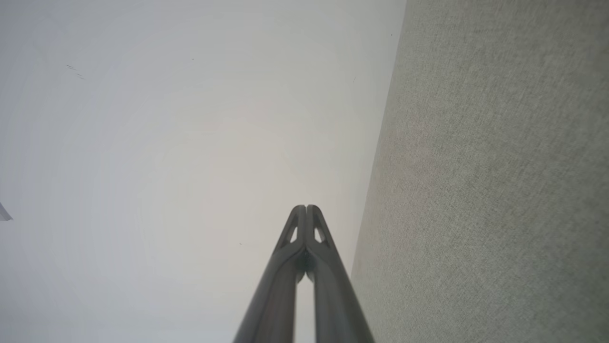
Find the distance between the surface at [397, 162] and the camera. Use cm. In this image, the depth of the surface at [397, 162] is roughly 29.5 cm.
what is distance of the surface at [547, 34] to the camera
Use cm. Along the camera's viewing axis, the surface at [547, 34] is 11.5 cm out.
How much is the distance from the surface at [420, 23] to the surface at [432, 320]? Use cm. Going straight from the surface at [420, 23] to the surface at [432, 320] covers 29.8 cm.
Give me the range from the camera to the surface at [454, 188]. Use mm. The z-distance from the camera to the surface at [454, 188] is 185 mm.
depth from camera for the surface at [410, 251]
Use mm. From where the picture was taken, the surface at [410, 251] is about 254 mm away.
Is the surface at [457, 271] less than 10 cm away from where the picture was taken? no
